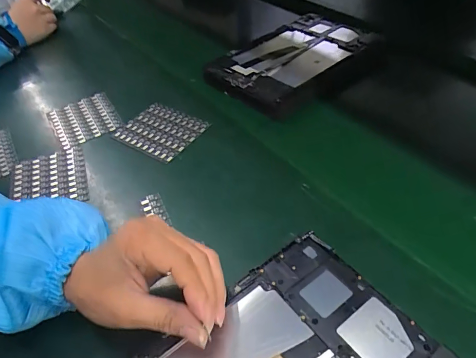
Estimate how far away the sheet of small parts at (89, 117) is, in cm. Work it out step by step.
Edges: (53, 132), (115, 108)
Actual size ≈ 9.2 cm
Size in the image = sqrt((115 - 53)^2 + (132 - 108)^2) = 66 px
Focal length ≈ 370 px
Distance from the camera = focal length * actual size / size in the image = 370 * 9.2 / 66 = 51.6 cm
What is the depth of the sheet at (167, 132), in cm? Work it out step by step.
Edges: (112, 135), (209, 124)
Actual size ≈ 12.8 cm
Size in the image = sqrt((209 - 112)^2 + (135 - 124)^2) = 98 px
Distance from the camera = focal length * actual size / size in the image = 370 * 12.8 / 98 = 48.3 cm
